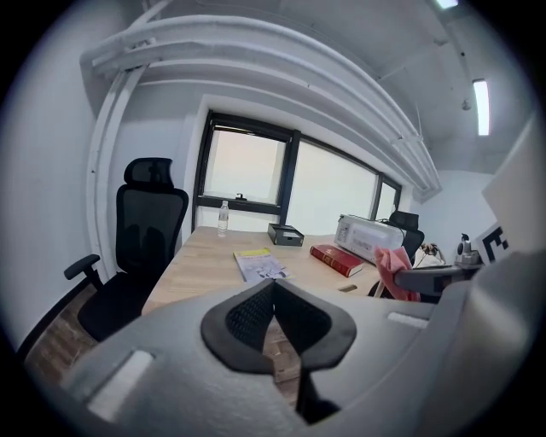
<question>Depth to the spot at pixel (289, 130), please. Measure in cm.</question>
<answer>126</answer>
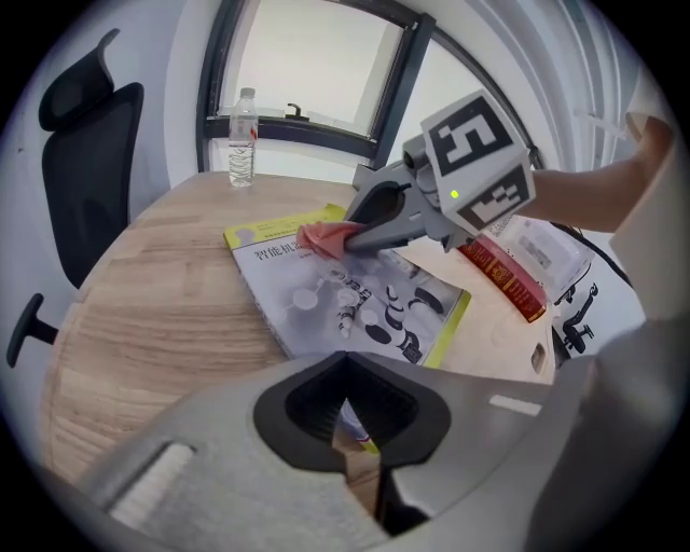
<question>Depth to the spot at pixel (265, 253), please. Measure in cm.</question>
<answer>17</answer>
